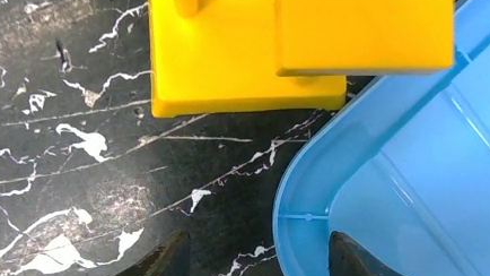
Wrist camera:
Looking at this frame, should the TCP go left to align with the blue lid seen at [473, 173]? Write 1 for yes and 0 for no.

0

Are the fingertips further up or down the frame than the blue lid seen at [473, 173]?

In the frame, the fingertips appear further down.

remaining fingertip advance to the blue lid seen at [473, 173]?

Still 1.8 inches.

